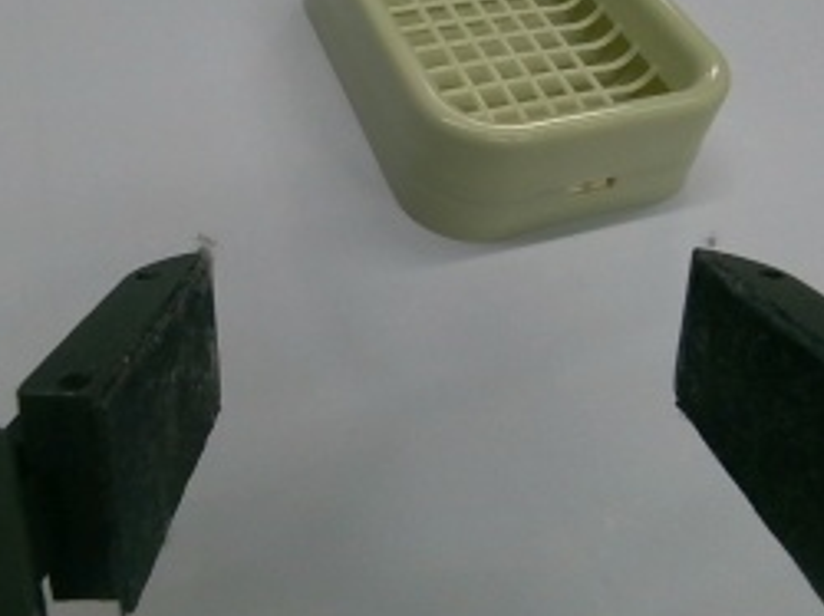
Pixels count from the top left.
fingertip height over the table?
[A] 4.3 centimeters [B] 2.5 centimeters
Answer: [A]
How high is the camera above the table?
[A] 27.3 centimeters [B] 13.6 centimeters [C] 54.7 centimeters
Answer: [B]
